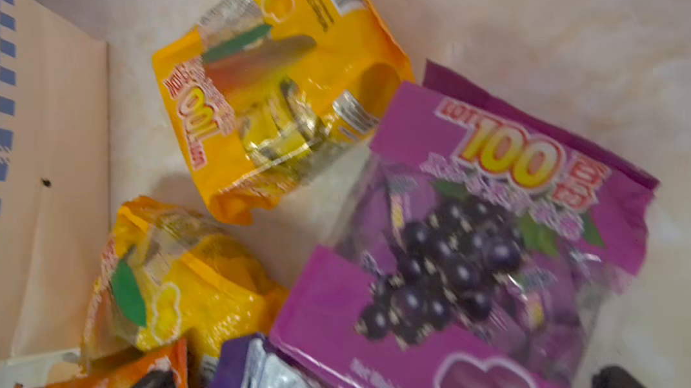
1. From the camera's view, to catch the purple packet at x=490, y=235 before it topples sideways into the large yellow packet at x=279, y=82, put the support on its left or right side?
left
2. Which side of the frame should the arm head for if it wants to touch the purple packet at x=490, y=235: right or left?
right
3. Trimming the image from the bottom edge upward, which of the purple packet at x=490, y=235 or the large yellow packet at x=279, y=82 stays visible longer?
the large yellow packet
